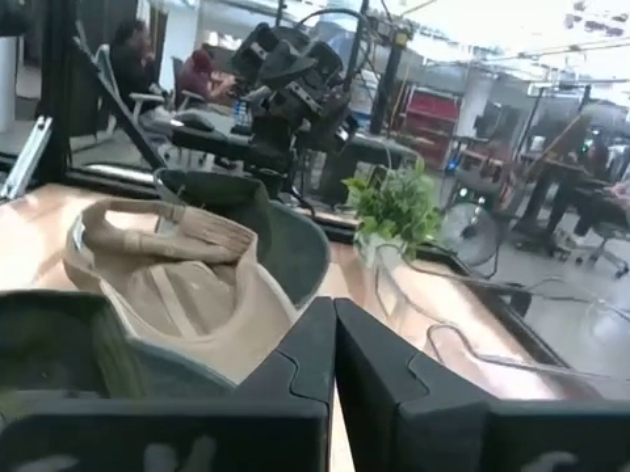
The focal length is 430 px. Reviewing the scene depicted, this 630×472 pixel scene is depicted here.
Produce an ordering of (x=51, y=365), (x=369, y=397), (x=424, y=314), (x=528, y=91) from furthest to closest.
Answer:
(x=528, y=91), (x=424, y=314), (x=51, y=365), (x=369, y=397)

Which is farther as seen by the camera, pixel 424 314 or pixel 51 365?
pixel 424 314

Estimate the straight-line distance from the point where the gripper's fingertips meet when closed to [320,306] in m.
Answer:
0.012

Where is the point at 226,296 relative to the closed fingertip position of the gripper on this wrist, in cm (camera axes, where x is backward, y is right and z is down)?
(-35.1, -10.2, 4.8)

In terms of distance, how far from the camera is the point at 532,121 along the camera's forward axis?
14.608 feet

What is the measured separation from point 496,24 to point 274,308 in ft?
15.880

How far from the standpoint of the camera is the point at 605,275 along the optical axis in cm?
435.9

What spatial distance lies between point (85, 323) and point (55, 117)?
1.693 feet

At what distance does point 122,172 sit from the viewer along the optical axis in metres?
0.799

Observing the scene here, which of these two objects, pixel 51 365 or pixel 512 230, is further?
pixel 512 230

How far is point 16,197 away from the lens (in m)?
0.605

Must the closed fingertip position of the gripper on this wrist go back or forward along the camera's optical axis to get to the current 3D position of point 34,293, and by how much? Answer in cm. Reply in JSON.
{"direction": "forward", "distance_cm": 17.8}

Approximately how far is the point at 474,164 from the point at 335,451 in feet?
15.032

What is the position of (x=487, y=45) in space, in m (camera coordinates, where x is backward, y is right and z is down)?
(-4.388, 1.737, -1.931)

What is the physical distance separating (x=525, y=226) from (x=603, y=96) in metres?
1.467

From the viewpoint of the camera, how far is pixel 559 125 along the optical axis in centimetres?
444.0

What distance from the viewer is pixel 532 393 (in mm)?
463

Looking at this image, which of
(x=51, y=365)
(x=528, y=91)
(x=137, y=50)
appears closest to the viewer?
(x=51, y=365)

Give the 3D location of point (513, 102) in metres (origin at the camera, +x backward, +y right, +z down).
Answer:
(-4.446, 2.022, -1.360)

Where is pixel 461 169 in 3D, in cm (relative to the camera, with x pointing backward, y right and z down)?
(-451.2, 151.4, -68.9)

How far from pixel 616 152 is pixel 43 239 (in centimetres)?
523.1

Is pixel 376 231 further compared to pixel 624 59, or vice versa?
pixel 624 59

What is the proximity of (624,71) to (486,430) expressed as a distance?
5.494 meters

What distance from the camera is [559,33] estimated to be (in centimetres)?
431.0

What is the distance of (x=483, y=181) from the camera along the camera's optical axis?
4516 mm

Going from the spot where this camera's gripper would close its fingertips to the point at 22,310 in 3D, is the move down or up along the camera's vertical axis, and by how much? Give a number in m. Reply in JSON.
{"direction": "down", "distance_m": 0.033}

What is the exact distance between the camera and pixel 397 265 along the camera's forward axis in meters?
0.687
